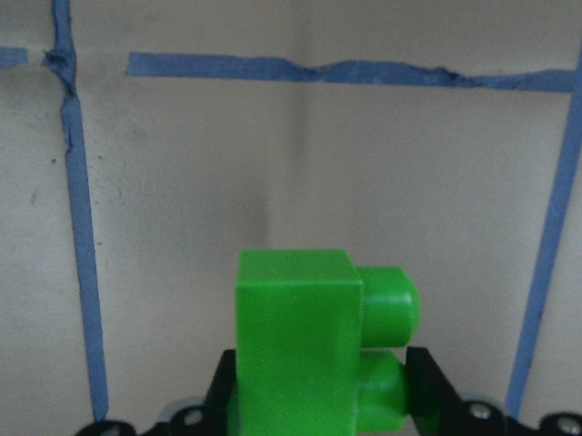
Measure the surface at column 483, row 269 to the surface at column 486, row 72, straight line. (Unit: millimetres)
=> 100mm.
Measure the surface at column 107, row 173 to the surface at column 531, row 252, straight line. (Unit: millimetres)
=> 221mm.
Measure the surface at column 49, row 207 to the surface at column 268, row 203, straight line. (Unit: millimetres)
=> 111mm.
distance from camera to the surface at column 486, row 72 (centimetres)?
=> 19.6cm.
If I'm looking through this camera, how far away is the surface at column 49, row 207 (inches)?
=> 8.4in.
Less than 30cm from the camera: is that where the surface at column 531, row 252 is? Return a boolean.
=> True
